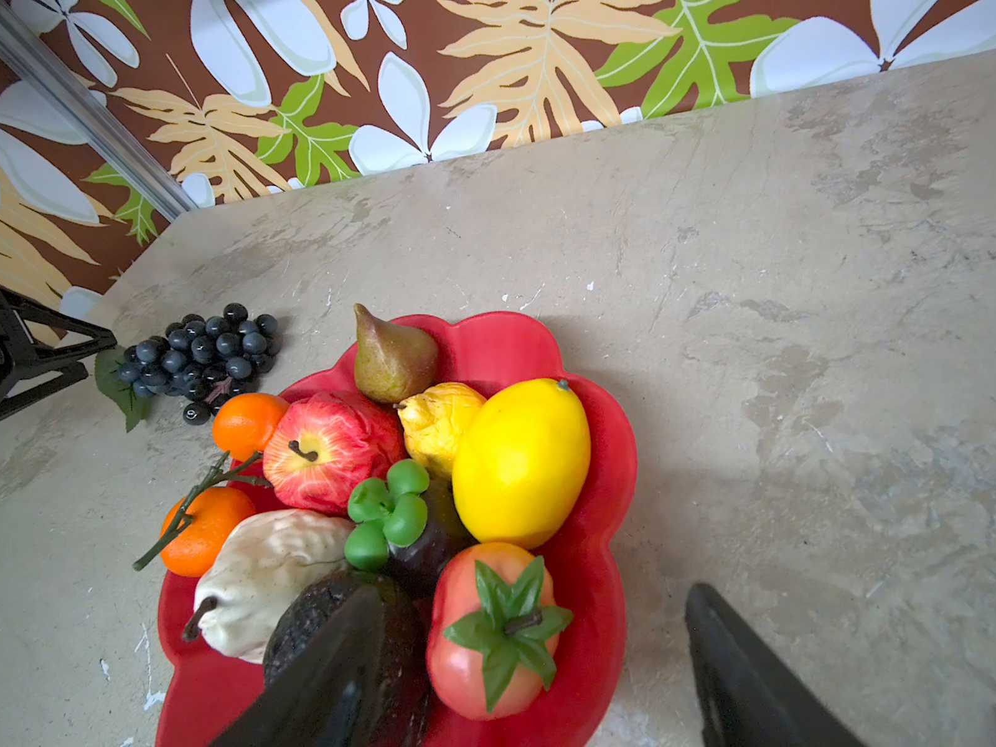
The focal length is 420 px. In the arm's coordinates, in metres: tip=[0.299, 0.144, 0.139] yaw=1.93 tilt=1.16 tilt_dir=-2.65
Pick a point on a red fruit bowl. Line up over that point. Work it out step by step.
Red fruit bowl: pixel (500, 348)
Where the gripper would land: (589, 657)
Gap right in the image ≈ -0.043 m
Gap up in the image ≈ 0.158 m
Image right, in the arm's axes = (cos(yaw), sin(yaw)) = (cos(1.93), sin(1.93)) = (-0.352, 0.936)
Image up, in the arm's axes = (-sin(yaw), cos(yaw)) = (-0.936, -0.352)
Move = gap right · image right + gap up · image up = -0.043 · (-0.352, 0.936) + 0.158 · (-0.936, -0.352) = (-0.133, -0.096) m
Target = tip + move = (0.299, 0.144) + (-0.133, -0.096) = (0.166, 0.048) m
Distance to move = √((-0.133)² + (-0.096)²) = 0.164 m
Already lined up (within 0.02 m)? 0.164 ≥ 0.02, so no
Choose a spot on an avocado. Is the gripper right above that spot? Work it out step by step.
Avocado: pixel (404, 688)
Where the gripper would land: (589, 657)
Gap right in the image ≈ -0.073 m
Gap up in the image ≈ -0.008 m
Image right, in the arm's axes = (cos(yaw), sin(yaw)) = (cos(1.93), sin(1.93)) = (-0.352, 0.936)
Image up, in the arm's axes = (-sin(yaw), cos(yaw)) = (-0.936, -0.352)
Move = gap right · image right + gap up · image up = -0.073 · (-0.352, 0.936) + (-0.008) · (-0.936, -0.352) = (0.033, -0.066) m
Target = tip + move = (0.299, 0.144) + (0.033, -0.066) = (0.332, 0.078) m
Distance to move = √(0.033² + (-0.066)²) = 0.074 m
Lined up (within 0.02 m)? 0.074 ≥ 0.02, so no
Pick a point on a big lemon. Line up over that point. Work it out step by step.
Big lemon: pixel (520, 468)
Where the gripper would land: (589, 657)
Gap right in the image ≈ -0.021 m
Gap up in the image ≈ 0.066 m
Image right, in the arm's axes = (cos(yaw), sin(yaw)) = (cos(1.93), sin(1.93)) = (-0.352, 0.936)
Image up, in the arm's axes = (-sin(yaw), cos(yaw)) = (-0.936, -0.352)
Move = gap right · image right + gap up · image up = -0.021 · (-0.352, 0.936) + 0.066 · (-0.936, -0.352) = (-0.054, -0.043) m
Target = tip + move = (0.299, 0.144) + (-0.054, -0.043) = (0.245, 0.101) m
Distance to move = √((-0.054)² + (-0.043)²) = 0.069 m
Already lined up (within 0.02 m)? 0.069 ≥ 0.02, so no
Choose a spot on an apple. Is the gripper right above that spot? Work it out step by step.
Apple: pixel (333, 444)
Where the gripper would land: (589, 657)
Gap right in the image ≈ -0.124 m
Gap up in the image ≈ 0.093 m
Image right, in the arm's axes = (cos(yaw), sin(yaw)) = (cos(1.93), sin(1.93)) = (-0.352, 0.936)
Image up, in the arm's axes = (-sin(yaw), cos(yaw)) = (-0.936, -0.352)
Move = gap right · image right + gap up · image up = -0.124 · (-0.352, 0.936) + 0.093 · (-0.936, -0.352) = (-0.043, -0.149) m
Target = tip + move = (0.299, 0.144) + (-0.043, -0.149) = (0.256, -0.005) m
Distance to move = √((-0.043)² + (-0.149)²) = 0.155 m
Lined up (within 0.02 m)? 0.155 ≥ 0.02, so no
